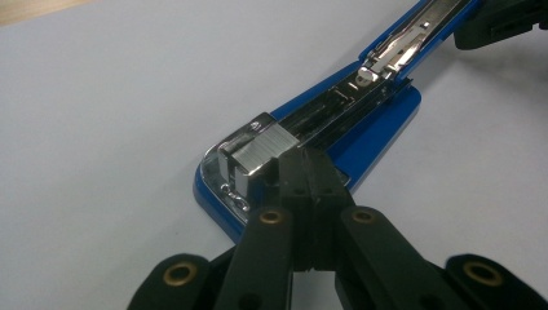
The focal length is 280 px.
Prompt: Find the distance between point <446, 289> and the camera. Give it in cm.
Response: 4.7 cm

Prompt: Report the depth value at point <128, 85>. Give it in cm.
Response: 16.4 cm

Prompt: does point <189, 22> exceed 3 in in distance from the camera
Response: Yep

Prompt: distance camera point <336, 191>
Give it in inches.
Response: 2.9 in

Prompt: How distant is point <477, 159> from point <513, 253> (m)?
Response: 0.050 m

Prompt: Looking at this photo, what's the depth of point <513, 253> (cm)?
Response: 12.1 cm

